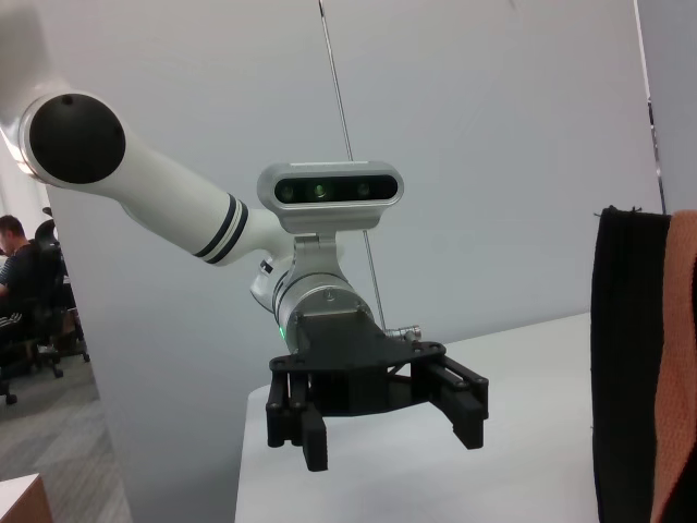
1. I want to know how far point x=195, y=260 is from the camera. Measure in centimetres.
86.1
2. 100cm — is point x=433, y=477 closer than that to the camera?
yes
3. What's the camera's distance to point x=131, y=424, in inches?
34.7
